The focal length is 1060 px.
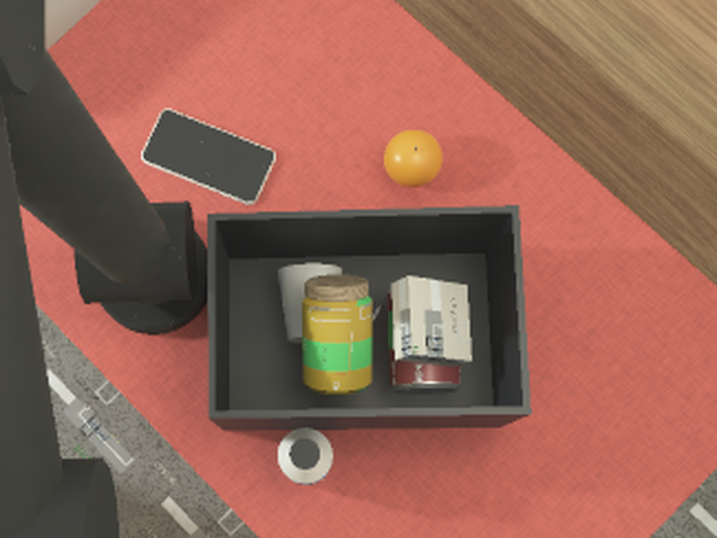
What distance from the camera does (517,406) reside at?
100.4cm

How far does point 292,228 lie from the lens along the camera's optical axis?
107.2cm

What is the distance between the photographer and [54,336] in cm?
197.4

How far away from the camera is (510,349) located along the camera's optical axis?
3.488 feet

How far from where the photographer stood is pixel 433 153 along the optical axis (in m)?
1.177

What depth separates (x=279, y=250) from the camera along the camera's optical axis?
1.161m

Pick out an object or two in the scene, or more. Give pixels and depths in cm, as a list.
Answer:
- jar (336, 334): 105.3 cm
- phone (208, 157): 121.5 cm
- bottle (305, 455): 103.4 cm

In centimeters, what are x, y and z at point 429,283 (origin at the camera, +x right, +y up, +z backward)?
(6.9, -1.5, -108.1)

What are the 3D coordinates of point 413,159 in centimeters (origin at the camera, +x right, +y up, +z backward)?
(5.7, 11.8, -117.0)

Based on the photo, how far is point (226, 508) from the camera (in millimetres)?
1917

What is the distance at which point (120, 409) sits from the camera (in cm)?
194.9
